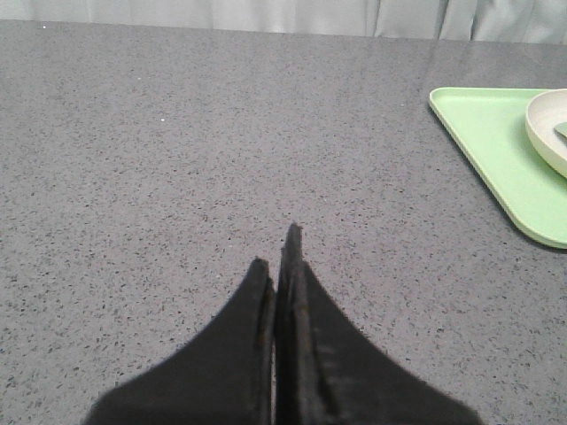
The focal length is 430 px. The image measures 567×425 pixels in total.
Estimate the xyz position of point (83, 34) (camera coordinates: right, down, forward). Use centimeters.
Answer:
(-28.7, -22.8, 62.8)

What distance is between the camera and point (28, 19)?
0.652 meters

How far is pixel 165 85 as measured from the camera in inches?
20.70

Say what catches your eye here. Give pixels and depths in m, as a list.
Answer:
- tray (496, 150): 0.457 m

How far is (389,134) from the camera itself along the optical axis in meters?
0.474

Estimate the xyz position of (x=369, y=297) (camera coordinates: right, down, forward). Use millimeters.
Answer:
(60, 73, 303)

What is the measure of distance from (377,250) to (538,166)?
221 millimetres

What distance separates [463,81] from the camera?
0.595 metres

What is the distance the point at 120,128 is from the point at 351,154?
23.6 centimetres

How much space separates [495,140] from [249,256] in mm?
312

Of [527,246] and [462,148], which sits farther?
[462,148]

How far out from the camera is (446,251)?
34.3 centimetres

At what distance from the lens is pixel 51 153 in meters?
0.404

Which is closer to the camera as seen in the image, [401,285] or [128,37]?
[401,285]

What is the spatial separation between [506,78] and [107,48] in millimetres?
553

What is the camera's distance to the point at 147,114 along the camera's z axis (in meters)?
0.470

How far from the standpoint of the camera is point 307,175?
0.406 metres
